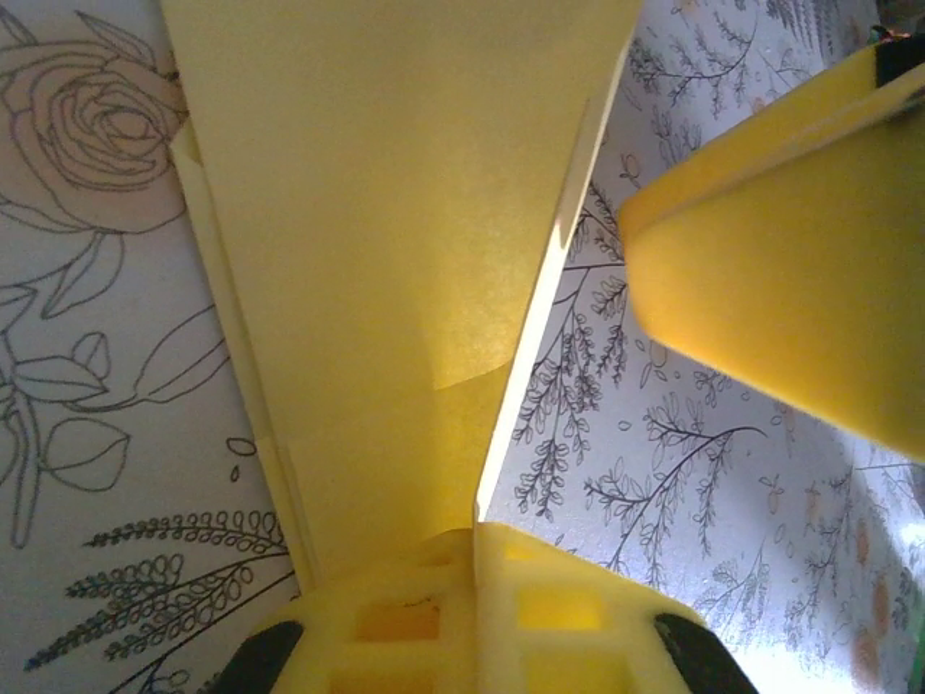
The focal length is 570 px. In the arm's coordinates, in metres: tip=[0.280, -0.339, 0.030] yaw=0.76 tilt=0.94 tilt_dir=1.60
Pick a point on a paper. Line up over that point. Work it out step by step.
Paper: at (415, 165)
Where the gripper would land: (431, 546)
Offset right in the image: about -0.007 m
Offset up in the image: about 0.072 m
Image right, in the arm's axes = (cos(yaw), sin(yaw)) = (cos(0.76), sin(0.76)) = (0.725, 0.689)
Image up, in the arm's axes = (-sin(yaw), cos(yaw)) = (-0.689, 0.725)
Move = offset right * image right + offset up * image up = -0.007 * (0.725, 0.689) + 0.072 * (-0.689, 0.725) = (-0.055, 0.047) m
New position = tip + move = (0.280, -0.339) + (-0.055, 0.047) = (0.225, -0.292) m
Distance to move = sqrt((-0.055)^2 + 0.047^2) = 0.072 m
Lined up already (within 0.02 m)? 0.072 >= 0.02, so no
